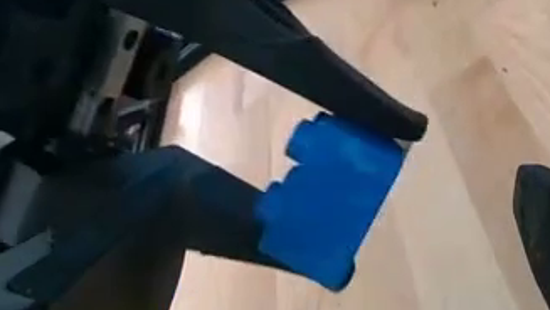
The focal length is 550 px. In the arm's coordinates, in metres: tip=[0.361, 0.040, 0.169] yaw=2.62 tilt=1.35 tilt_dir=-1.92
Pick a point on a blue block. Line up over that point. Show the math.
Blue block: pixel (318, 208)
Going straight down, the gripper lands at: (369, 199)
Gap right in the image ~ -0.010 m
Gap up in the image ~ 0.001 m
Image right, in the arm's axes = (cos(yaw), sin(yaw)) = (cos(2.62), sin(2.62)) = (-0.867, 0.498)
Image up, in the arm's axes = (-sin(yaw), cos(yaw)) = (-0.498, -0.867)
Move = gap right * image right + gap up * image up = -0.010 * (-0.867, 0.498) + 0.001 * (-0.498, -0.867) = (0.008, -0.006) m
New position = tip + move = (0.361, 0.040) + (0.008, -0.006) = (0.369, 0.034) m
Length of the move = sqrt(0.008**2 + (-0.006)**2) = 0.010 m
Lined up before moving (within 0.02 m)? 0.010 < 0.02, so yes
